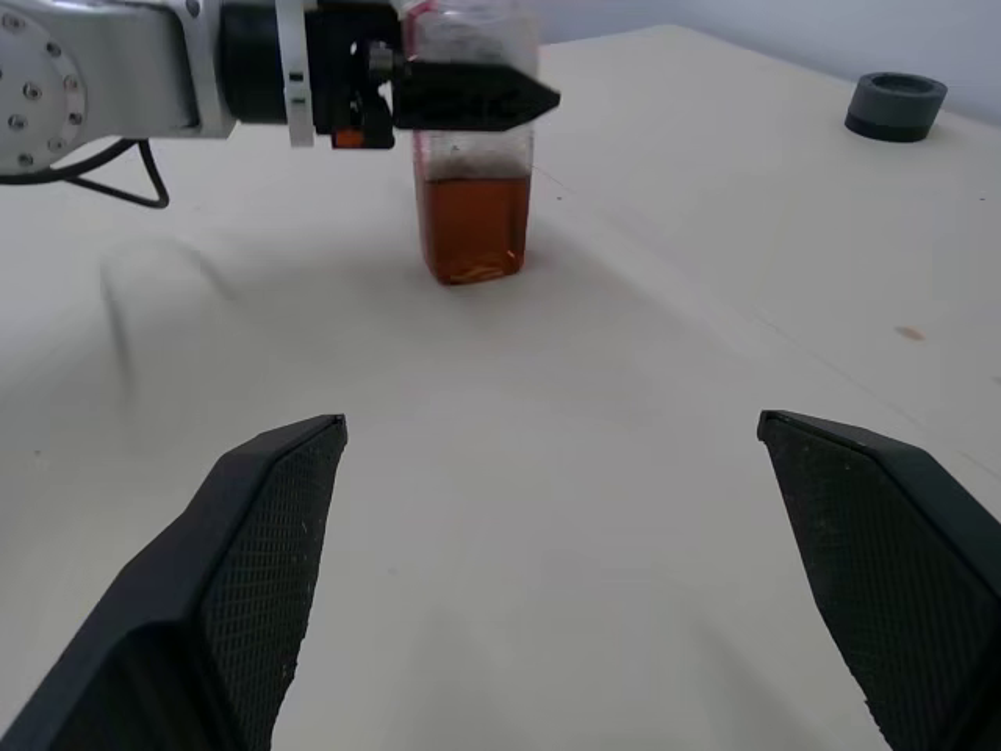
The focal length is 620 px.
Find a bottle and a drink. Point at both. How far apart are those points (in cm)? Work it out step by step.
Bottle: at (471, 176), depth ~ 29.9 cm
Drink: at (474, 219), depth ~ 31.7 cm
Offset across the image ~ 1.7 cm
Depth offset = 31.7 - 29.9 = 1.8 cm
Total distance = sqrt(offset across the image**2 + depth offset**2) = sqrt(1.7**2 + 1.8**2) = 2.5 cm
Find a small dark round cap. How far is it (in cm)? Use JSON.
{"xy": [895, 108], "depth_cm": 48.1}
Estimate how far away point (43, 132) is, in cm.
23.8
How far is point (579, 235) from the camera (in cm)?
38.2
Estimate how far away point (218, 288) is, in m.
0.339
